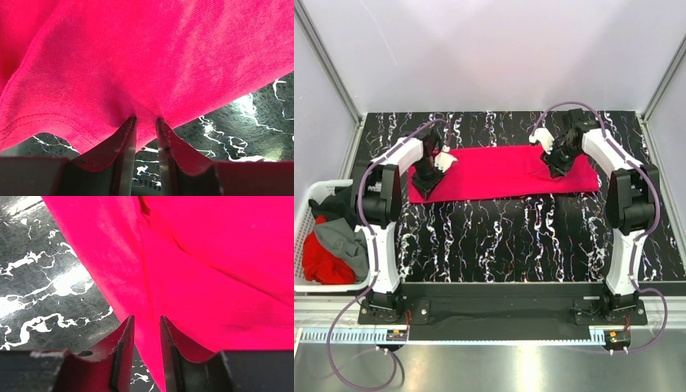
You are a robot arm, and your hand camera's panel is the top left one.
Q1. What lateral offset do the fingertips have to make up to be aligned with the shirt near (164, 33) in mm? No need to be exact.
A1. 9 mm right.

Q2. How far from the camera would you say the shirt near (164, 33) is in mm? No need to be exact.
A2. 95 mm.

